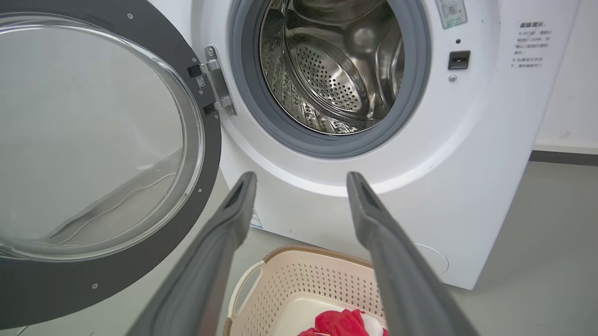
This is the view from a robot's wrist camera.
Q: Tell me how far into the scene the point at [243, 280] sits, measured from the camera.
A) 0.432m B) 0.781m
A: A
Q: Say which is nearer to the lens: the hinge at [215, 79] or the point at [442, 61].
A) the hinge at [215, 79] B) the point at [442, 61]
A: B
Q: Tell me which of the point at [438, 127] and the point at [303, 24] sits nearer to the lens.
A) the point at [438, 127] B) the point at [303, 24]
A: A
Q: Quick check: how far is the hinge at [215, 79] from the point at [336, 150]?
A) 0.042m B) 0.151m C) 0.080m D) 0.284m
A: D
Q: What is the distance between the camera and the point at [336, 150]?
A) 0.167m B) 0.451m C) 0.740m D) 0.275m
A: B
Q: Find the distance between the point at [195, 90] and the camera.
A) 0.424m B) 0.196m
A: A
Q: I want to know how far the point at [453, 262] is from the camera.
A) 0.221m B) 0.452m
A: B
